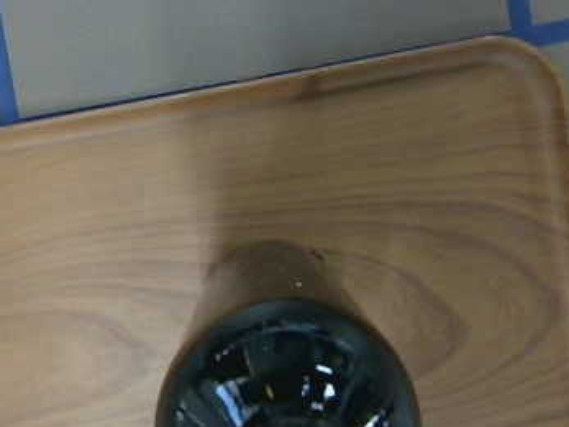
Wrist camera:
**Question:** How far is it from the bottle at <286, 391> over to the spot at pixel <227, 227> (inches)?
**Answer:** Approximately 7.5 in.

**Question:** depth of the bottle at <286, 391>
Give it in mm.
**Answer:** Approximately 173 mm.

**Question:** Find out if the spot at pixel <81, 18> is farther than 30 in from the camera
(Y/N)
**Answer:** N.

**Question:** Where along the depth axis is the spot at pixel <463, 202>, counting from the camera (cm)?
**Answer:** Approximately 35.8 cm.

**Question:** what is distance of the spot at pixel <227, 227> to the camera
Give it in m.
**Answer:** Approximately 0.358 m.

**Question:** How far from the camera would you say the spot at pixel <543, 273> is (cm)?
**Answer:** Approximately 36.0 cm.

